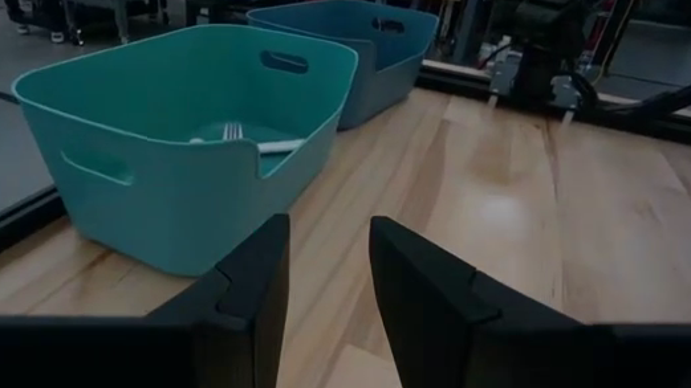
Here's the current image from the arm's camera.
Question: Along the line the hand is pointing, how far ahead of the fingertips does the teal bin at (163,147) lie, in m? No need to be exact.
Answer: 0.12 m

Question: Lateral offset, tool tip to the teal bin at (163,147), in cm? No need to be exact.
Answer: Left 8 cm

